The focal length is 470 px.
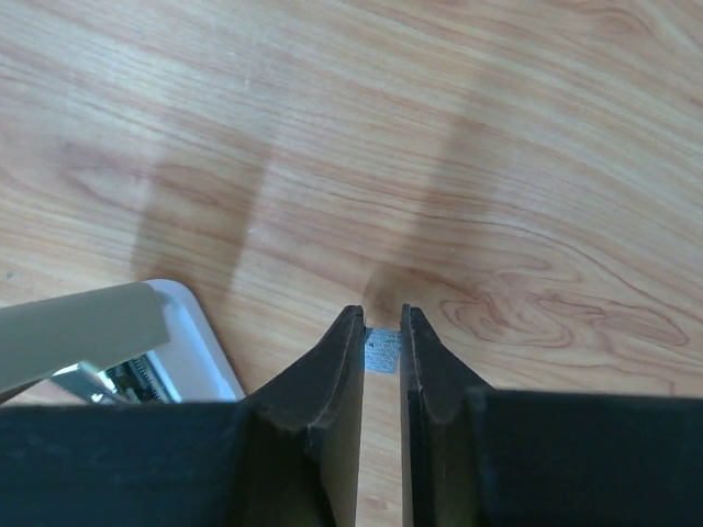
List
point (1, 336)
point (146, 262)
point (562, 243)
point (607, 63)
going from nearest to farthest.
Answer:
point (1, 336)
point (607, 63)
point (562, 243)
point (146, 262)

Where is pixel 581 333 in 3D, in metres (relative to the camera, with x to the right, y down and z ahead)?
(0.077, 0.023, 0.153)

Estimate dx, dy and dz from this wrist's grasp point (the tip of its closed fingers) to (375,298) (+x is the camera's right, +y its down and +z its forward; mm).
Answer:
(5, -6, 8)

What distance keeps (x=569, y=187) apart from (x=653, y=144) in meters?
0.025

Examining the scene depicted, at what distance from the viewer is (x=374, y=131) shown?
0.136 meters

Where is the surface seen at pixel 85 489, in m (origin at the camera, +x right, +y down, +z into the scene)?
(-0.017, 0.015, 0.031)

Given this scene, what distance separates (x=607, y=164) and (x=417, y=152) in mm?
55

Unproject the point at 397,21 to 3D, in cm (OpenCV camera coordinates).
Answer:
(1.2, -6.4, 12.3)

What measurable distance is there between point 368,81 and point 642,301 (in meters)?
0.110

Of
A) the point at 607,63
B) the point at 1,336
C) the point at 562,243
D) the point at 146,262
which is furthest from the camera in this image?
the point at 146,262

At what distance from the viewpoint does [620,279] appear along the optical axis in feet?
0.471

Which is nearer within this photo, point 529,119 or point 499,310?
point 529,119

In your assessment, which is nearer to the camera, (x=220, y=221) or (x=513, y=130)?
(x=513, y=130)

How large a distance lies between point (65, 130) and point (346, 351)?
0.374 ft

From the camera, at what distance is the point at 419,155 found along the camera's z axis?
0.137 meters

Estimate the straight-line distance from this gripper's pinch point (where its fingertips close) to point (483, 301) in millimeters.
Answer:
41

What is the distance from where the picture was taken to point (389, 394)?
0.173 meters

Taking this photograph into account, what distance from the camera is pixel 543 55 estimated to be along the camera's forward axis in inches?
4.78

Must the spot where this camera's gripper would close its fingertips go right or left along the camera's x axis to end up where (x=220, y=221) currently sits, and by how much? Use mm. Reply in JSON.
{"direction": "left", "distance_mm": 45}

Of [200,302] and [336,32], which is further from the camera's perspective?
[200,302]

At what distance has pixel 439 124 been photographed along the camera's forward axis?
5.21 inches

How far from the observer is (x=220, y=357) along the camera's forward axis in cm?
16.8

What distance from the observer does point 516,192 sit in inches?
5.40

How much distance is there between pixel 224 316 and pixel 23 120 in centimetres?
8.5

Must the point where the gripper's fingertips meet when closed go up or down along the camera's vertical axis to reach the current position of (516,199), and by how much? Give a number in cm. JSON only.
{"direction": "up", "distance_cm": 3.6}

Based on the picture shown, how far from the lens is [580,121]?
0.416 ft

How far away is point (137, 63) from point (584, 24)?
12.3cm
